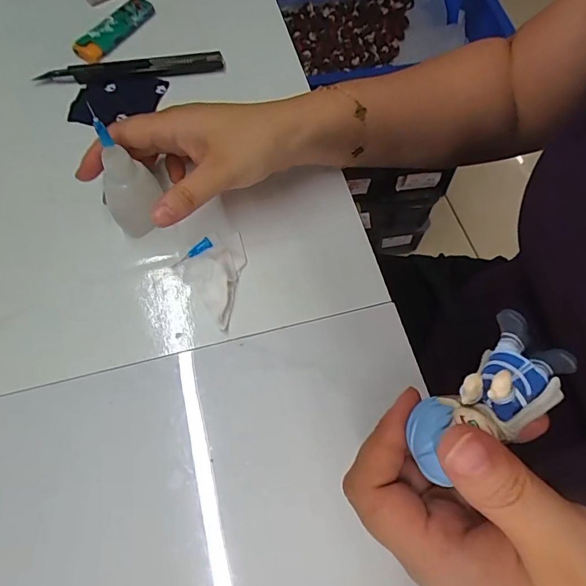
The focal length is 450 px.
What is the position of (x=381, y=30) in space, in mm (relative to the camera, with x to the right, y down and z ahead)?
(197, -580, 996)

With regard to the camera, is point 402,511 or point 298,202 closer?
point 402,511

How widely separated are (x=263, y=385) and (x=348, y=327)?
6.5 centimetres

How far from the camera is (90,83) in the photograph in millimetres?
359

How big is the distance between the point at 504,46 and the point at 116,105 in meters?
0.294

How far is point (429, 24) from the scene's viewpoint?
1.012m

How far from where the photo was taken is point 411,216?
104.8cm

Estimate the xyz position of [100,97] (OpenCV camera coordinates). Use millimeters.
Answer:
(-153, -155, 358)

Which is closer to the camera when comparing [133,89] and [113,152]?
[113,152]

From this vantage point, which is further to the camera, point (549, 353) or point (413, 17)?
point (413, 17)

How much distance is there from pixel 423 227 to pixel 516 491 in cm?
102.9

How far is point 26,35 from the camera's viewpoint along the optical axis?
0.385 metres

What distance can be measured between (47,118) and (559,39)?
365mm

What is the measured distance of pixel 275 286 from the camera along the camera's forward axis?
297mm

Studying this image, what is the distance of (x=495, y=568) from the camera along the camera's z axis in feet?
0.424

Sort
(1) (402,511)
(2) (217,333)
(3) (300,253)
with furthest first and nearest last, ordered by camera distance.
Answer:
(3) (300,253)
(2) (217,333)
(1) (402,511)

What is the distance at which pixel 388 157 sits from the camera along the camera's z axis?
0.330m

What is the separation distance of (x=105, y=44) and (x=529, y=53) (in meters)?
0.326

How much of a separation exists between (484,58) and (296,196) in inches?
6.59

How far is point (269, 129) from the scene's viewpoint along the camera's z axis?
27.1 centimetres

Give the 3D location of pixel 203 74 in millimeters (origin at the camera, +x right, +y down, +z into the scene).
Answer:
(-74, -180, 372)

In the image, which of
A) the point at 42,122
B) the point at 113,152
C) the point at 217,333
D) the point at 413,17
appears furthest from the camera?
the point at 413,17

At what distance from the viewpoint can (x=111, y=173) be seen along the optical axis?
0.852 feet
